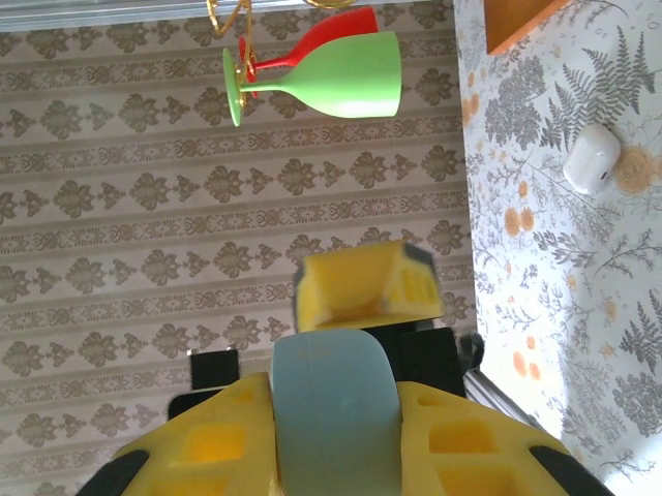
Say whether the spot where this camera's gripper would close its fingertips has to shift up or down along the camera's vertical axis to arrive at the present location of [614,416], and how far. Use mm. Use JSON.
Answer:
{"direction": "down", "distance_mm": 130}

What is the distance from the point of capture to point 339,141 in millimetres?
754

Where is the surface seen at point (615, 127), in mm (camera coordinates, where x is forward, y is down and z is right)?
(349, -105, 246)

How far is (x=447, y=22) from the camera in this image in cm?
74.4

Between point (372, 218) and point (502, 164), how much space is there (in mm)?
272

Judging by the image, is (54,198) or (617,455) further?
(54,198)

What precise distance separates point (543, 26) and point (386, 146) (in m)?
0.354

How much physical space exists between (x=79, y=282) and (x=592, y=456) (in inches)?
33.06

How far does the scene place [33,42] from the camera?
70.9 cm

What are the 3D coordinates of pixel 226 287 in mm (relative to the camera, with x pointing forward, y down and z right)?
(767, 76, -205)

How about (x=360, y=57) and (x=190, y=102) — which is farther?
(x=190, y=102)

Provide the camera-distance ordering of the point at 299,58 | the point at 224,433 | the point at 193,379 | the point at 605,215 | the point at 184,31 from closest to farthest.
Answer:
the point at 224,433
the point at 193,379
the point at 605,215
the point at 299,58
the point at 184,31

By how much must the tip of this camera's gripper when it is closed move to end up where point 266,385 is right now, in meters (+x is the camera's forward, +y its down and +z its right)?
(-0.007, -0.006, -0.016)

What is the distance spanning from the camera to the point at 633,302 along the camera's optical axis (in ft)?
1.149

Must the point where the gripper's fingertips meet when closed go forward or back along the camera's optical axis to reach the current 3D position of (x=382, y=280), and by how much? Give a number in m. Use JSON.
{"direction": "forward", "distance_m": 0.025}

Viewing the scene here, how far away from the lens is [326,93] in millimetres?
398

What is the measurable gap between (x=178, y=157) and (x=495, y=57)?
55.1cm

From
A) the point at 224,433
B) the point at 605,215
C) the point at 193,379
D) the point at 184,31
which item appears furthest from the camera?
the point at 184,31

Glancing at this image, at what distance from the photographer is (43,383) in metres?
0.774

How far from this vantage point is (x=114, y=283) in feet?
2.482

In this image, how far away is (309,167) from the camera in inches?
29.73

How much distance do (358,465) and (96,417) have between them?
2.964 ft

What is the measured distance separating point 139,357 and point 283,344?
80.3cm

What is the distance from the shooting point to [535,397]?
53.7cm

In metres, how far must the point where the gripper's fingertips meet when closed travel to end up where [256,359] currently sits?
0.728

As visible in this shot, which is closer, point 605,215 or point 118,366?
point 605,215

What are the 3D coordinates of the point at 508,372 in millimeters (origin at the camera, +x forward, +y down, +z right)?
(611, 190, 265)
